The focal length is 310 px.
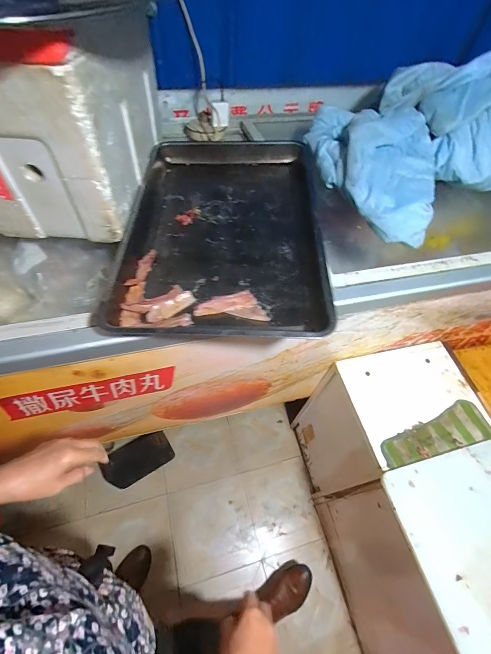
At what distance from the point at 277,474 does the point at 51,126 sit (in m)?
1.35

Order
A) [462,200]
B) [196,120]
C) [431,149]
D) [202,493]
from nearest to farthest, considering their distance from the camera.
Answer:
[431,149] → [462,200] → [196,120] → [202,493]

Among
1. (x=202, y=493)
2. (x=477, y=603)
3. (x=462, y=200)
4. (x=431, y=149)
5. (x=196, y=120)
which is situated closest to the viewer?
(x=477, y=603)

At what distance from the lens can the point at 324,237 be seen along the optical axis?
2.315 feet

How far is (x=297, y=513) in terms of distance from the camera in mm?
1297

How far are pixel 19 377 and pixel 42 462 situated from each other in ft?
0.71

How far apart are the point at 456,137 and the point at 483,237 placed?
15.85 inches

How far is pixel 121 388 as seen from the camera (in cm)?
72.7

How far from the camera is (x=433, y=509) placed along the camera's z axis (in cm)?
69.0

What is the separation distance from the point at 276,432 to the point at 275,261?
103.5 centimetres

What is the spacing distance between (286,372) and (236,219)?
0.43 meters

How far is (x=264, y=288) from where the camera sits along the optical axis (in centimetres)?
62.2

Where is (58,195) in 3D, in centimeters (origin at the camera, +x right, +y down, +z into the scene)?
(-35.3, -24.9, 59.2)

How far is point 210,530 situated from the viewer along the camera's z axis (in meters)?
1.22

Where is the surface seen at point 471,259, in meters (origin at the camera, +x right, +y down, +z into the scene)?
(0.532, -0.160, 0.737)

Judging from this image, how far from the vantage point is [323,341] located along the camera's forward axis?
788 mm

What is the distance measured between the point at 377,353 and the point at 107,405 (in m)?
0.76

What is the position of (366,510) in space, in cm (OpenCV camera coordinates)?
(38.3, 58.2, 99.5)

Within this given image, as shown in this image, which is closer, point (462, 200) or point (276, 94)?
point (462, 200)

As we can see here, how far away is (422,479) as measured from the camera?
715mm

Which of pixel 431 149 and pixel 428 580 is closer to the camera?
pixel 428 580

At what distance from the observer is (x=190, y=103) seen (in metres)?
1.22
